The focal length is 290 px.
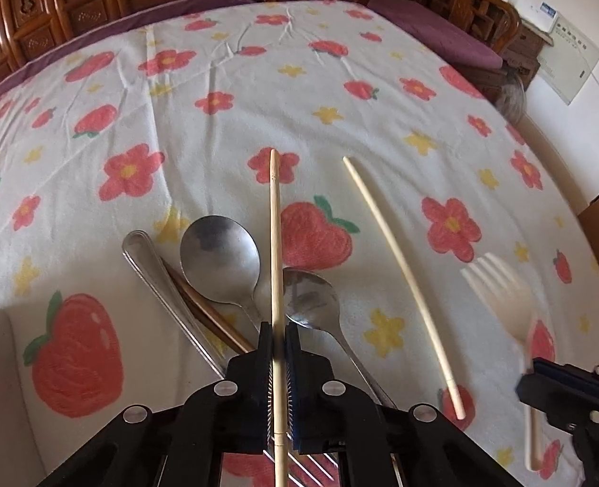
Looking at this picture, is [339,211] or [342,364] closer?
[342,364]

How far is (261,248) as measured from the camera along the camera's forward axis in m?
0.173

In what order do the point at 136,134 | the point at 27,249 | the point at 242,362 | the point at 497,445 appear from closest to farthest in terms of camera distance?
the point at 242,362 → the point at 497,445 → the point at 27,249 → the point at 136,134

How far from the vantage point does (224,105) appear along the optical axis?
23.1 centimetres

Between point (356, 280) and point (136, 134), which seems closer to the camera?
point (356, 280)

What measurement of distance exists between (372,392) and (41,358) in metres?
0.206

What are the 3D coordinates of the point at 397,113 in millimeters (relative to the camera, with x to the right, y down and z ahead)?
(96, -126, 252)

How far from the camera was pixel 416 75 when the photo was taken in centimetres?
30.1

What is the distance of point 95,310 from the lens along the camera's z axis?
14.3 cm

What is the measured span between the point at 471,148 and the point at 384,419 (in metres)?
0.274

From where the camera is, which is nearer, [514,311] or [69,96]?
[514,311]

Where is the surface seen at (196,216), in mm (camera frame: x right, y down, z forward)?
(-65, -17, 178)

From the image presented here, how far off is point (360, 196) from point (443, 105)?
0.191m

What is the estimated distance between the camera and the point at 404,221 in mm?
194

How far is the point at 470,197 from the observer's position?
21.4 centimetres

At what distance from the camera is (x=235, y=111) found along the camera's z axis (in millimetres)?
228

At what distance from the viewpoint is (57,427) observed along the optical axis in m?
0.104

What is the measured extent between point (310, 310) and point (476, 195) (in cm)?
17.7

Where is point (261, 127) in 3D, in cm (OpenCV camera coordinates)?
(-2.9, -9.4, 22.1)

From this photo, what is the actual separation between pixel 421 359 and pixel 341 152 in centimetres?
15.6

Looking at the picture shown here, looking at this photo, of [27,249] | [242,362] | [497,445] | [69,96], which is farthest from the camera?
[69,96]

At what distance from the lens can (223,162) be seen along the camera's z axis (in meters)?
0.200

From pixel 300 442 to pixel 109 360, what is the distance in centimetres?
12.9
